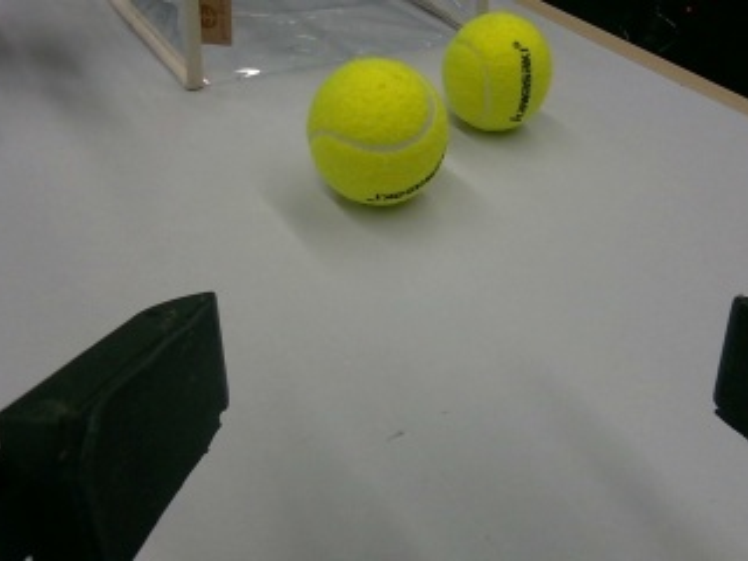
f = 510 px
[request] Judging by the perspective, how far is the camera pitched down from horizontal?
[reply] 46°
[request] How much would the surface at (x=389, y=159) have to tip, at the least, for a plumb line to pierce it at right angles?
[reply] 79°
